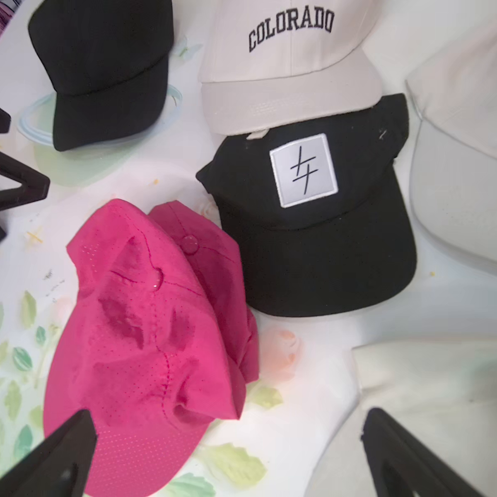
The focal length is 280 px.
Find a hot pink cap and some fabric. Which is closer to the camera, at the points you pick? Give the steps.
Hot pink cap: at (154, 363), depth ≈ 18.4 cm
Fabric: at (287, 69), depth ≈ 29.1 cm
Depths: 18.4 < 29.1
Answer: hot pink cap
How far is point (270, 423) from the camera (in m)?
0.24
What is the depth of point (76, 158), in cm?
36.1
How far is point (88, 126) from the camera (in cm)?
35.9
